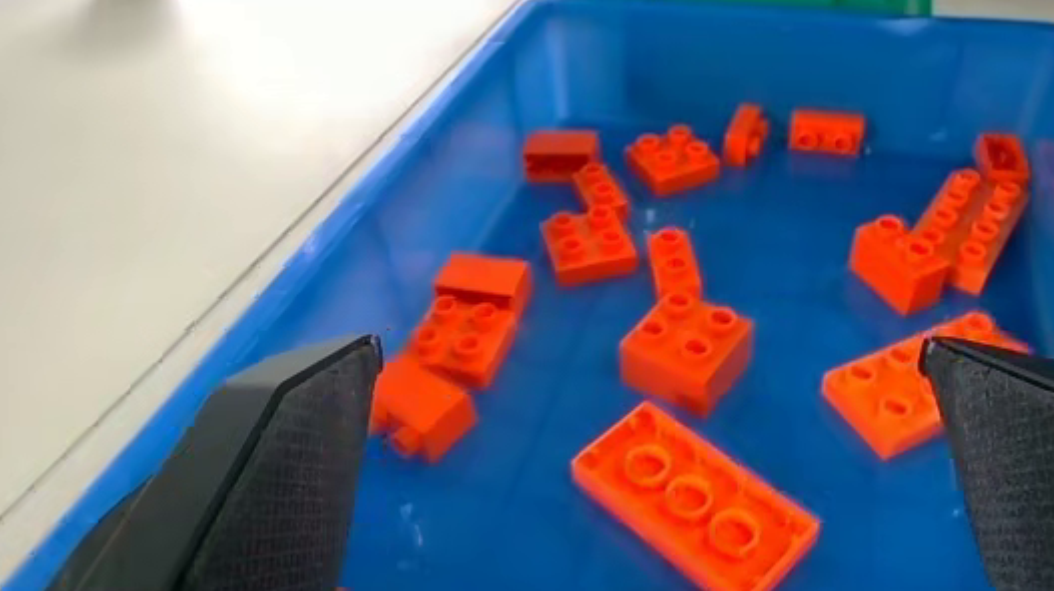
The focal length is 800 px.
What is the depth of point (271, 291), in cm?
20.8
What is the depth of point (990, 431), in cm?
8.5
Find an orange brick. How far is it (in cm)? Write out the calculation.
Location: (702, 509)
Edge pixels: (605, 434), (785, 574)
Span in pixels = √((785 - 605)² + (574 - 434)²) = 228 px
Real span ≈ 6.0 cm
Depth = focal length · real span / span in pixels = 800 · 6.0 / 228 = 21.1 cm
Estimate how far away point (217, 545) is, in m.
0.060
